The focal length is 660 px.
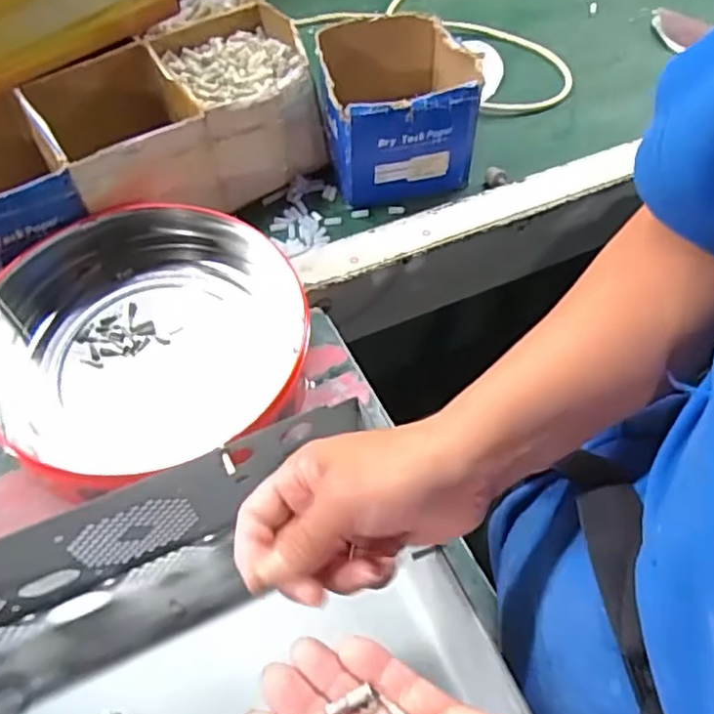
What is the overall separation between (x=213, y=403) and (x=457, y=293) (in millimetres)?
283

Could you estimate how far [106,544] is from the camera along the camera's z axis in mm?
414

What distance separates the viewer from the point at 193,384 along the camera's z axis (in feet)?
1.761

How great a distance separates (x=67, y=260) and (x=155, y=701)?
0.373m

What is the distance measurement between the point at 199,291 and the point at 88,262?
11.2cm

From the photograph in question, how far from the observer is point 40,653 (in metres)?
0.419

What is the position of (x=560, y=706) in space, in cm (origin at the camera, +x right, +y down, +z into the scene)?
(9.4, 16.2, 31.3)

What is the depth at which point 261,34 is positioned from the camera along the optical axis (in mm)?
668

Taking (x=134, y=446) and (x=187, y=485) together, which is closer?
(x=187, y=485)

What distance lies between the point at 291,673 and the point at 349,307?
1.287 feet

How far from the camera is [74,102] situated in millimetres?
603

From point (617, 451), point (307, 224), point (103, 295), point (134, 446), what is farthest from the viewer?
point (307, 224)

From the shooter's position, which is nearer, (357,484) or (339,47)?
(357,484)

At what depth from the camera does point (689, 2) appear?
34.46 inches

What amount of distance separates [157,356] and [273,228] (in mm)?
179

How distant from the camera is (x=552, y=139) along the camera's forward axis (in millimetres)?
719

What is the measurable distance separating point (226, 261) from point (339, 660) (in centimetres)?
39.1

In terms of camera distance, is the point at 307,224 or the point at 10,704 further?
the point at 307,224

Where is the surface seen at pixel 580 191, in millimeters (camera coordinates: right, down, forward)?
(221, -163, 646)

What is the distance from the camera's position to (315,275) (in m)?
0.594

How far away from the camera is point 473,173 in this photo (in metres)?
0.677

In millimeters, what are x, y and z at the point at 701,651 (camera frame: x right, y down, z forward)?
(103, 88, 200)

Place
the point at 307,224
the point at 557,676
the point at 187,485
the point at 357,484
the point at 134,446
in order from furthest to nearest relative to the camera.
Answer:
the point at 307,224
the point at 134,446
the point at 187,485
the point at 557,676
the point at 357,484
